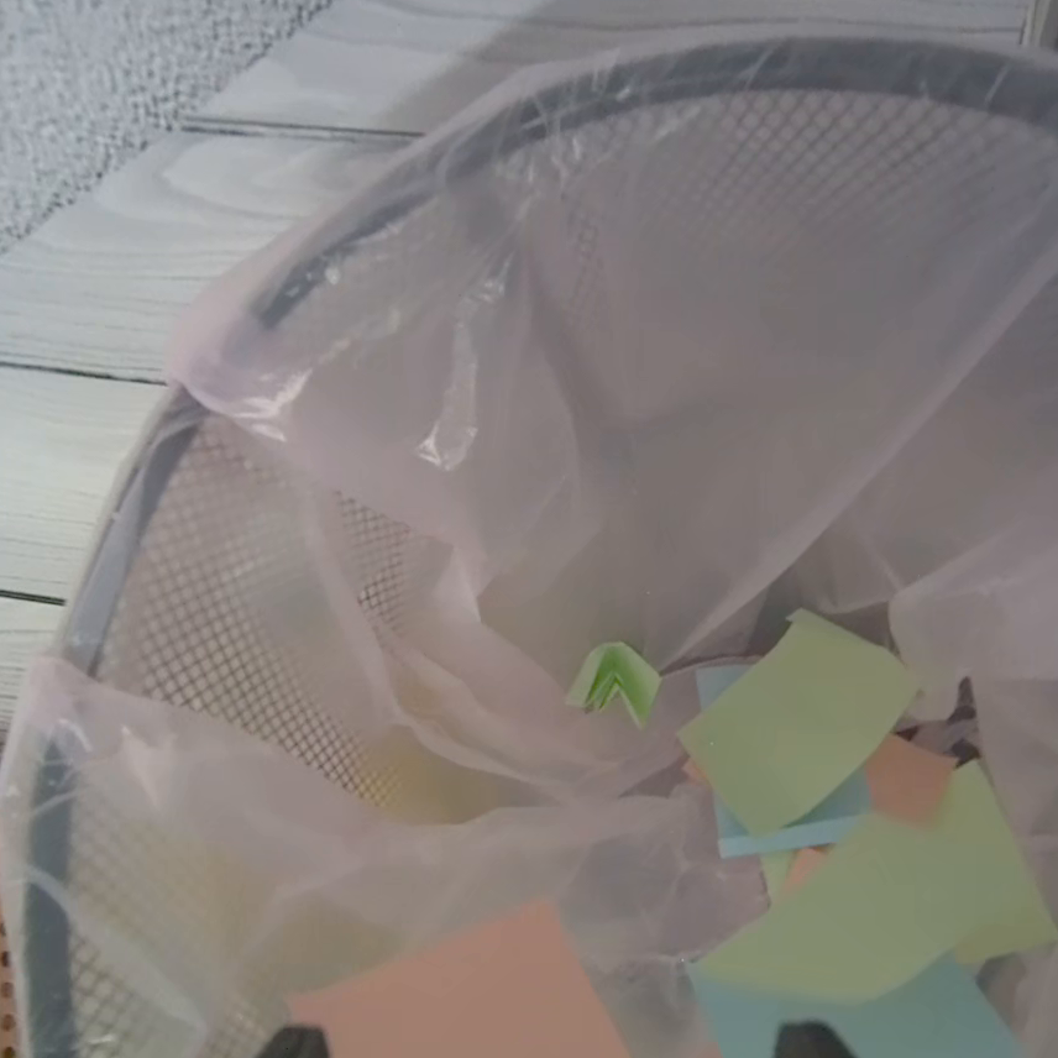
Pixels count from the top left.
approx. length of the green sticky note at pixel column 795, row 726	7.3 centimetres
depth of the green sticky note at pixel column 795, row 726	29.0 centimetres
